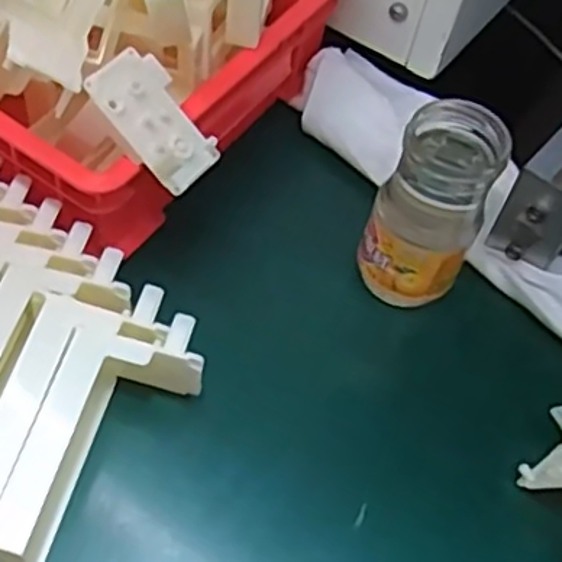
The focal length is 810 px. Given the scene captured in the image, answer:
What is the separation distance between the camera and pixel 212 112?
1.581 ft

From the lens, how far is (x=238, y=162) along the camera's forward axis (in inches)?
22.14

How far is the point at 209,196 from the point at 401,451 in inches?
8.19

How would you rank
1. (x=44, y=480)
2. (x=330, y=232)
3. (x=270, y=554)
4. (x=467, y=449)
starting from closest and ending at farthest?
(x=44, y=480) → (x=270, y=554) → (x=467, y=449) → (x=330, y=232)

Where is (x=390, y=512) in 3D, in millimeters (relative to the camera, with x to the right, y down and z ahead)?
(58, 123, 438)

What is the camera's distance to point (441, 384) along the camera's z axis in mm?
483

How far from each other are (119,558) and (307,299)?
194 mm

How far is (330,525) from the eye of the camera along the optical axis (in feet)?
1.413

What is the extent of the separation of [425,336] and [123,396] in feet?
0.605

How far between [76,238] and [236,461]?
154 millimetres

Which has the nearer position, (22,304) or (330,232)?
(22,304)

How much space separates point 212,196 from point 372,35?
0.168 metres

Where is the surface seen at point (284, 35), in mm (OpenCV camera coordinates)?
(2, -156, 521)

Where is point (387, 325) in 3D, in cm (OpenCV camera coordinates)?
(6.5, 2.7, 50.5)

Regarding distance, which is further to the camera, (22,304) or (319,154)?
(319,154)

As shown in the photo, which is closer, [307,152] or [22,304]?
[22,304]

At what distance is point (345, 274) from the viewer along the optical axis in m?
0.524

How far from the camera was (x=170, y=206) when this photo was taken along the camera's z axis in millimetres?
528

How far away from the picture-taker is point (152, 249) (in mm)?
506

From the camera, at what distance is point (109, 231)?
494 millimetres

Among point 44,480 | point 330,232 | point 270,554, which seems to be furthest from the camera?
point 330,232

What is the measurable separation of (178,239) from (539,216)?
21.5 centimetres

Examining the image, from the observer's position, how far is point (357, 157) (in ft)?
1.868
